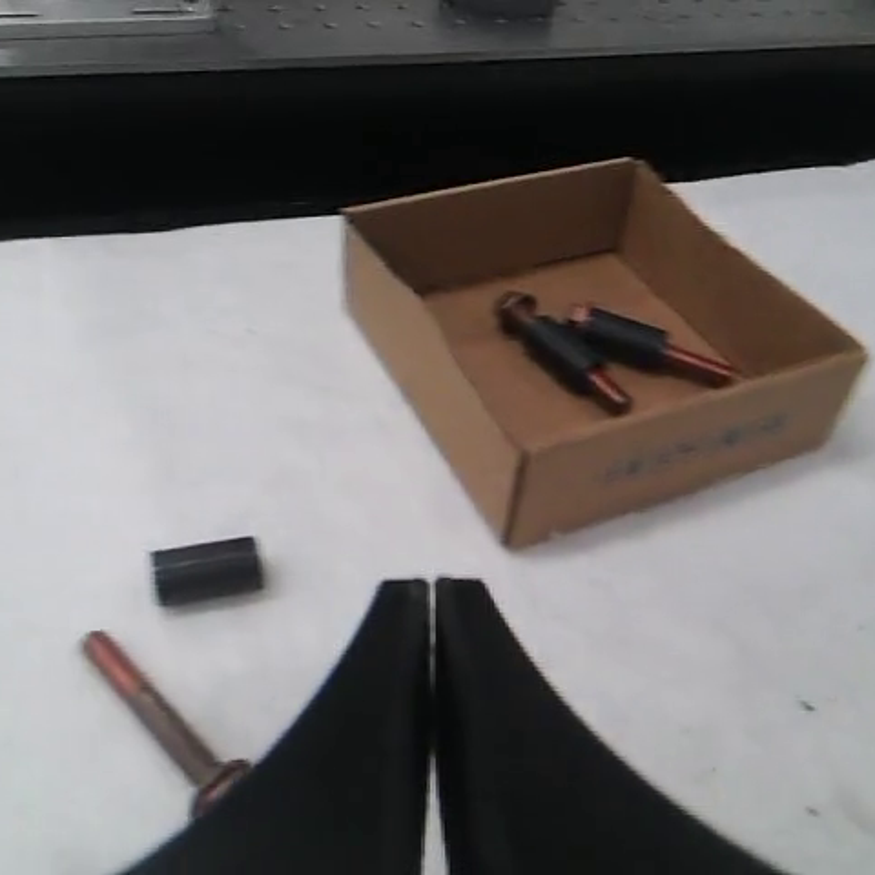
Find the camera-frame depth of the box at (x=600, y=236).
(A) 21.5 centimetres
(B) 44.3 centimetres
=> (B)
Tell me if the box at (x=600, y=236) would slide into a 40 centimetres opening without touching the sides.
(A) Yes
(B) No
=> (A)
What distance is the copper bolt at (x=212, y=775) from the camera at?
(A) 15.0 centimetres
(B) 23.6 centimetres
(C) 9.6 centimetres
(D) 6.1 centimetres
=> (B)
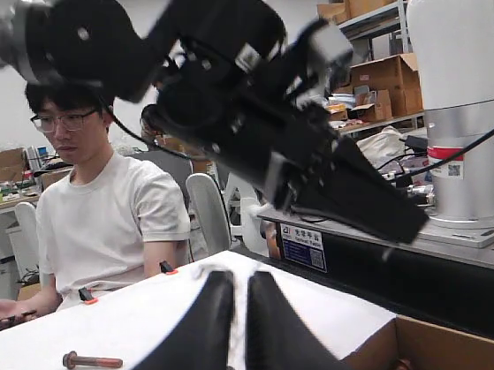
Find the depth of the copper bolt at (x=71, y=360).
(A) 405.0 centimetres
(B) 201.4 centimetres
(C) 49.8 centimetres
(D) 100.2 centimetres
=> (C)
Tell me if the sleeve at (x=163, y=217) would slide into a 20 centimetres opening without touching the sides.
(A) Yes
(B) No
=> (A)
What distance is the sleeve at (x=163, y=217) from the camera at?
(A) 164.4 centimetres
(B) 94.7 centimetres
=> (B)
